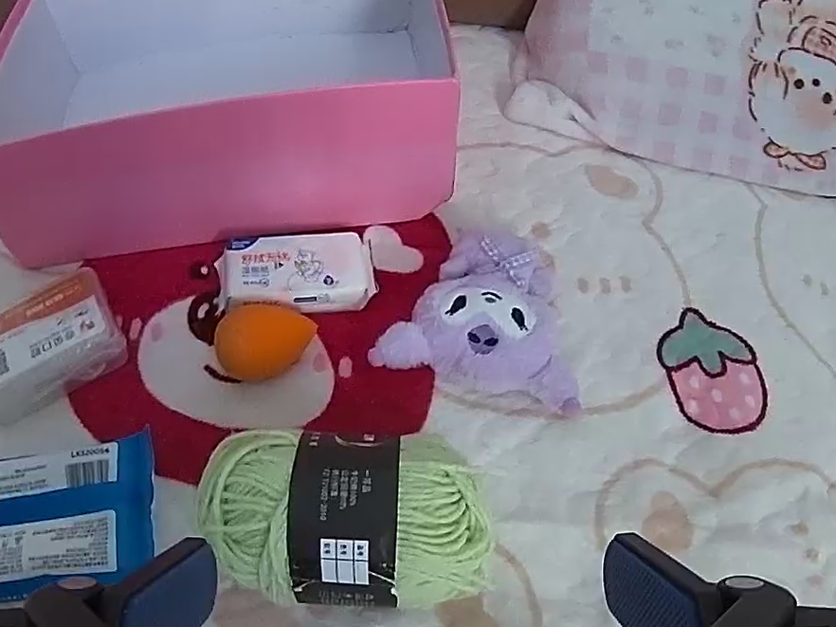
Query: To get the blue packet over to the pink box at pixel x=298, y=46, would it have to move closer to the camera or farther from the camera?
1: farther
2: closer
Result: 1
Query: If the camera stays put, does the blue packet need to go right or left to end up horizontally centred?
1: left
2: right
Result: 2
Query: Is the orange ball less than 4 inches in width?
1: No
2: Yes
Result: 2
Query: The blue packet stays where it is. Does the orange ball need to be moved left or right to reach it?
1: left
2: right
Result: 1
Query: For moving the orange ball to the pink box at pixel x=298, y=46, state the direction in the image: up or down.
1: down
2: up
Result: 2
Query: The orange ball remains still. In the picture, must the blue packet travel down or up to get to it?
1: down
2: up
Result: 2
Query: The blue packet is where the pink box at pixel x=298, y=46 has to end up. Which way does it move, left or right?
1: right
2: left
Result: 2
